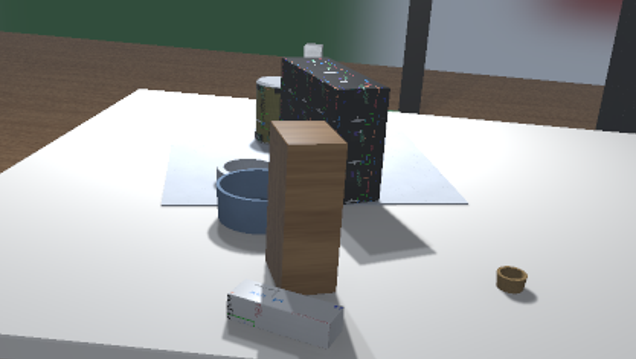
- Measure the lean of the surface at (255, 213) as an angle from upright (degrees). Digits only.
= 4
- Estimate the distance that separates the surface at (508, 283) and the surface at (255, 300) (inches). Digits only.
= 11.4
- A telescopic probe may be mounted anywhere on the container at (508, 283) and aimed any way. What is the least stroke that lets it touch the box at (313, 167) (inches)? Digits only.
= 7.3
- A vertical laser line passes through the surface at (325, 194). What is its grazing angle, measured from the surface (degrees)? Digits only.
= 0
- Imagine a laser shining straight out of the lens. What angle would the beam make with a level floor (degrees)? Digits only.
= 20
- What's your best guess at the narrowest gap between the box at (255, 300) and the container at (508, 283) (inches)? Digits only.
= 8.1
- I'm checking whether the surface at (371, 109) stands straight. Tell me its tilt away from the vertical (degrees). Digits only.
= 0
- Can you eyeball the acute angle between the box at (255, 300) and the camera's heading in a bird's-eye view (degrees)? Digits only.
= 66
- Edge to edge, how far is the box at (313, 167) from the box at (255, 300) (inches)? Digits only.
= 1.0
